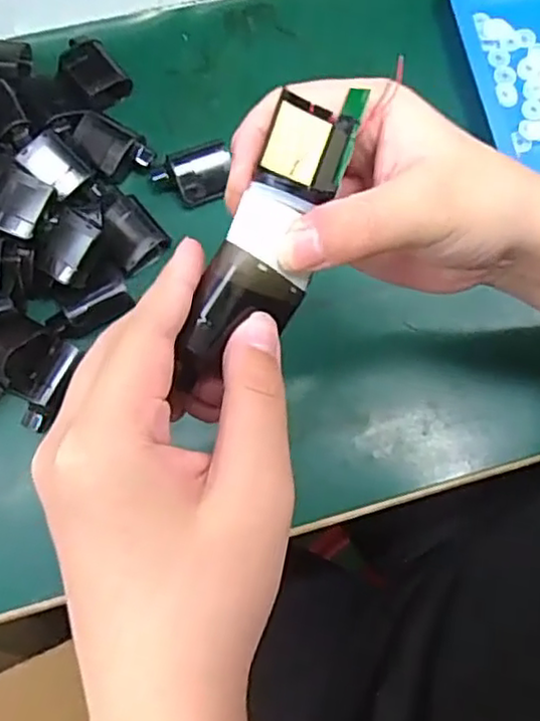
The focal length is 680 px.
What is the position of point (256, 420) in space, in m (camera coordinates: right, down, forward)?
(-0.004, 0.019, 0.229)

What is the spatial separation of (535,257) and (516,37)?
301 mm

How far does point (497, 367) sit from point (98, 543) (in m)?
0.330

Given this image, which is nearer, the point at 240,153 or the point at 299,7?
the point at 240,153

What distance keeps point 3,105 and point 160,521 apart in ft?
1.250

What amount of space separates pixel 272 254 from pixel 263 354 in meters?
0.036

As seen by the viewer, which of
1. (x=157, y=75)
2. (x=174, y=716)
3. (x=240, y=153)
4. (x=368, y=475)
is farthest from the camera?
(x=157, y=75)

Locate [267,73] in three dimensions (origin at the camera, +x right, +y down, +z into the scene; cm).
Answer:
(-0.1, -21.8, 49.9)

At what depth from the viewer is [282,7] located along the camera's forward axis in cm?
50.8

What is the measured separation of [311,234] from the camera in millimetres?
242

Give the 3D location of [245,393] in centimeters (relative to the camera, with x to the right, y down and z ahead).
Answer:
(-0.8, 1.0, 23.1)

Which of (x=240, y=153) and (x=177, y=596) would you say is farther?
(x=240, y=153)

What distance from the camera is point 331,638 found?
0.521 m

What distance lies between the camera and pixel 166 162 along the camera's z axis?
1.527 ft

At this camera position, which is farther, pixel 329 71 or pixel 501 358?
pixel 329 71

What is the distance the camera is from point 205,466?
22.7 centimetres

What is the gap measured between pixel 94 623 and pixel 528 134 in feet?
1.454

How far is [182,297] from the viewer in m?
0.237

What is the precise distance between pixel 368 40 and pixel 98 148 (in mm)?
228

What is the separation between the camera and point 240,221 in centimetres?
24.5

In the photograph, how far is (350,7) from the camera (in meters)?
0.519

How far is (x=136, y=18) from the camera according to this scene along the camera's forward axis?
1.638 feet

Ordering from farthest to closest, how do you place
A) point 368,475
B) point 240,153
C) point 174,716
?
point 368,475 → point 240,153 → point 174,716
